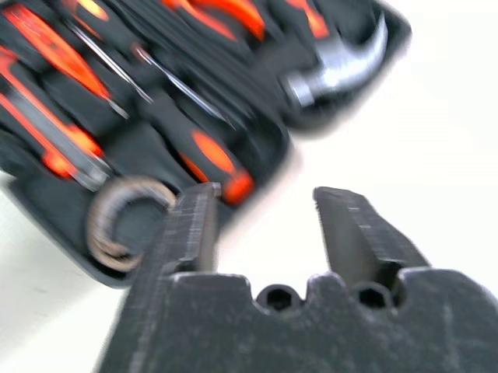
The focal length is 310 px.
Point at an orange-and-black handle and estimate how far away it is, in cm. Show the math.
Pixel: (205, 155)
Endpoints: (153, 104), (246, 197)
Span in the image = √((246 - 153)² + (197 - 104)²) = 132 px
Physical span ≈ 8.2 cm
Depth = focal length · physical span / span in the image = 310 · 8.2 / 132 = 19.3 cm
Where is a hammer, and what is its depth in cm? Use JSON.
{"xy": [346, 64], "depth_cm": 20.9}
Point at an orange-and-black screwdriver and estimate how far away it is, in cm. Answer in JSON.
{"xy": [47, 42], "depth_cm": 21.5}
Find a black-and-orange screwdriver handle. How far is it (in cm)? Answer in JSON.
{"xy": [94, 15], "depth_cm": 22.5}
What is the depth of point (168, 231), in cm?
7.9
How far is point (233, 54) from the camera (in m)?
0.207
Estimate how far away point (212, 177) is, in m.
0.175
